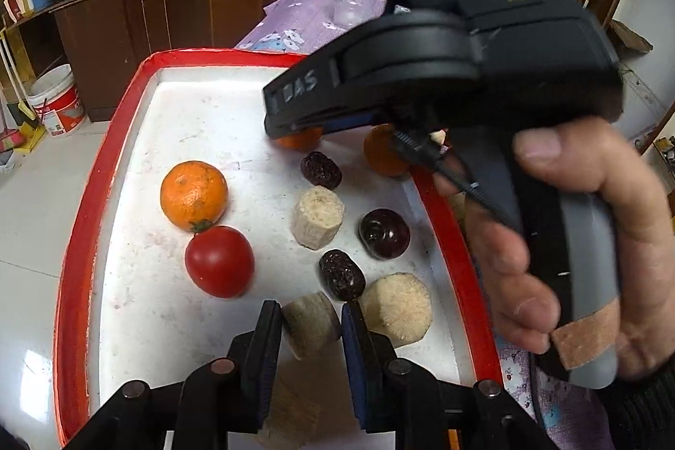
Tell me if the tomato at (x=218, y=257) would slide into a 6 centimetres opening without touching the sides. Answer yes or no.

yes

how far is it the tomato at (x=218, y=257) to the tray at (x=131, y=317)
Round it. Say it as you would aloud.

six centimetres

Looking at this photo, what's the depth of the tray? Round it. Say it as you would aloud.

thirteen centimetres

